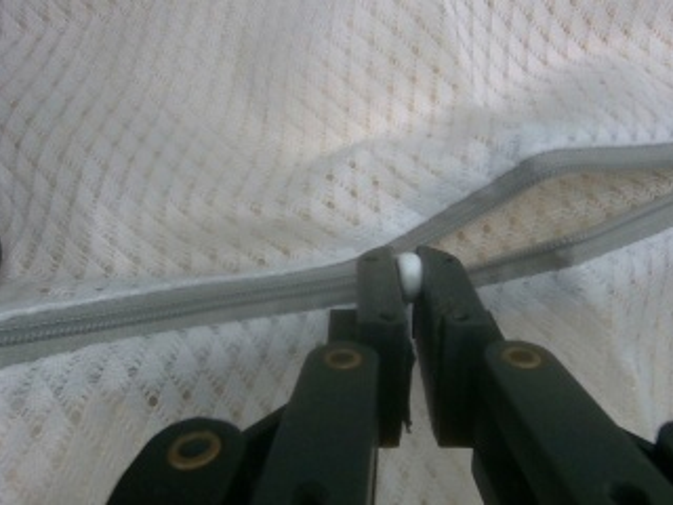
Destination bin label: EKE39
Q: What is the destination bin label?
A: EKE39
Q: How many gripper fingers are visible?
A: Two gripper fingers are visible.
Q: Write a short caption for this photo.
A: A black robotic gripper holds a small white piece at a grey zipper on white mesh fabric.
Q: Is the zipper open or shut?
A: Partly open
Q: which one closer to camera, the zipper at pixel (177, 301) or pixel (123, 53)?
A: zipper at pixel (177, 301)
